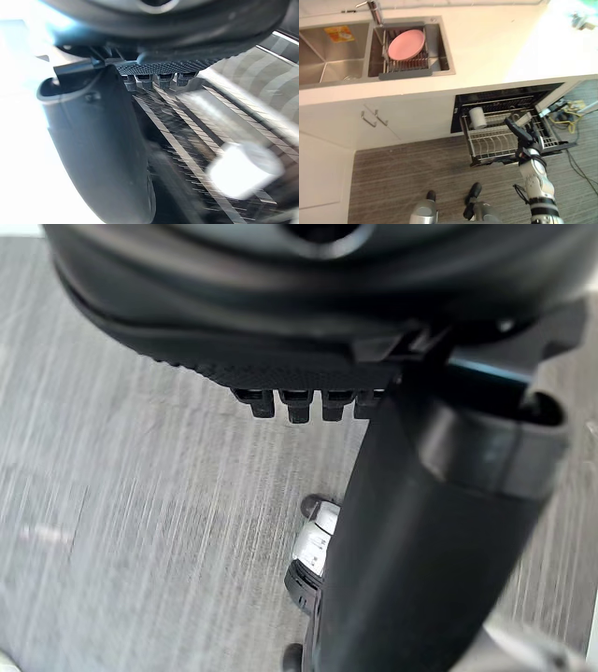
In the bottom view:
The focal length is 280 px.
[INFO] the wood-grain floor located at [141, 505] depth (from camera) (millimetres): 624
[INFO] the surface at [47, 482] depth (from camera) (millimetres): 641
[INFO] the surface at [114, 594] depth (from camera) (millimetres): 604
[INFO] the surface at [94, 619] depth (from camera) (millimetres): 600
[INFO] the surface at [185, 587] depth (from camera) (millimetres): 598
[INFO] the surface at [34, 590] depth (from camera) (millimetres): 616
